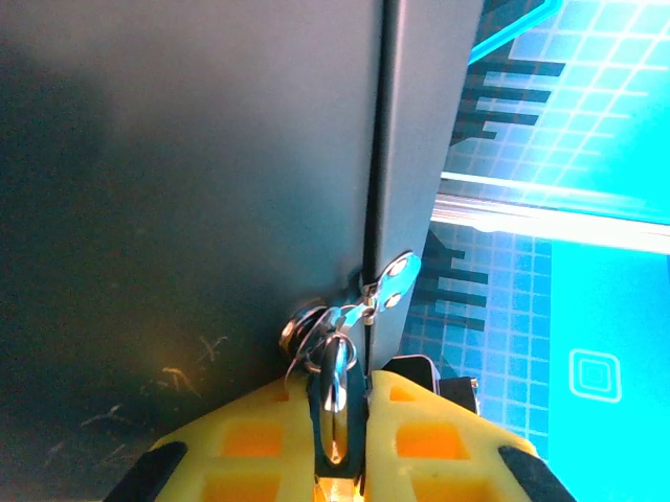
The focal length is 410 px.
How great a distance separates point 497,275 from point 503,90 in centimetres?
33.4

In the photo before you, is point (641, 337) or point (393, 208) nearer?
point (393, 208)

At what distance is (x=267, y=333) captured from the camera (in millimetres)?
76

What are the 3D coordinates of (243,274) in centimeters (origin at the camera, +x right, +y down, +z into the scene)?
(-1.4, 0.4, 6.2)

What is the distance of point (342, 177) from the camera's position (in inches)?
2.73

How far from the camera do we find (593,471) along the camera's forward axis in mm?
595

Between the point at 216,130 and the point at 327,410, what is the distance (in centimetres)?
5.1

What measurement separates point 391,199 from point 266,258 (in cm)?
3.0

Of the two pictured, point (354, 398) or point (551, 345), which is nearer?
point (354, 398)

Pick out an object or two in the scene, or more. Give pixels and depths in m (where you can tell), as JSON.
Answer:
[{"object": "padlock", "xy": [335, 392], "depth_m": 0.072}, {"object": "ring", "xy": [303, 329]}]

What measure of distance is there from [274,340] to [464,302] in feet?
2.253

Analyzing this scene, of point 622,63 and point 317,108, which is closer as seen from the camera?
point 317,108

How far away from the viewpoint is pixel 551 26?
1.454ft

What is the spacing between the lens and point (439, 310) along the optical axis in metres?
0.718

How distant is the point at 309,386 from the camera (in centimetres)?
8.4

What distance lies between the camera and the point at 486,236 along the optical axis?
765 mm

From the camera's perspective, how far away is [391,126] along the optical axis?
2.73 inches

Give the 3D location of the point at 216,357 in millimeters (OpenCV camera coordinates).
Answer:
(-19, 17, 67)
